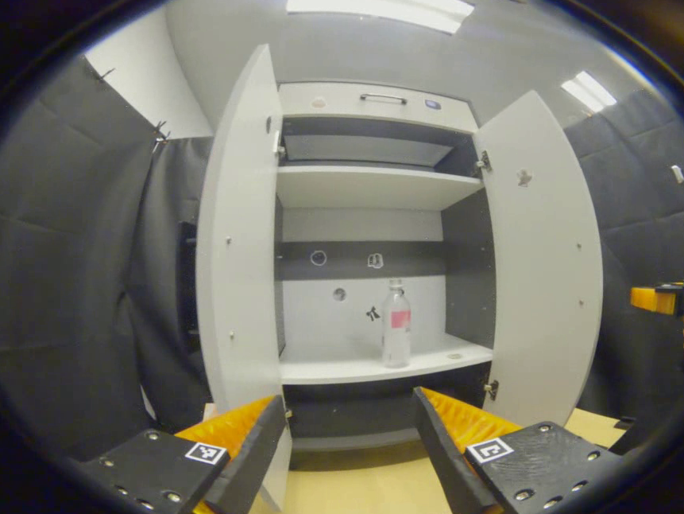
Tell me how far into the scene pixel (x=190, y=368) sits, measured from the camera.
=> Somewhere near 74.2 cm.
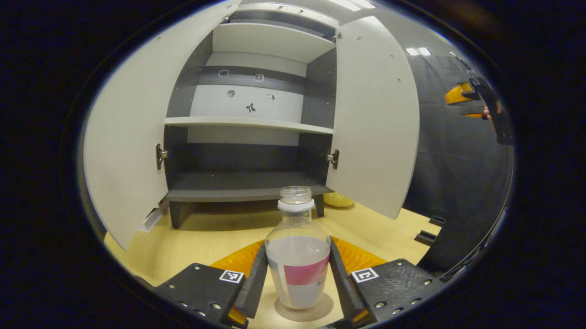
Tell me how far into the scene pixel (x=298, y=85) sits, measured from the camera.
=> Somewhere near 62.8 cm.
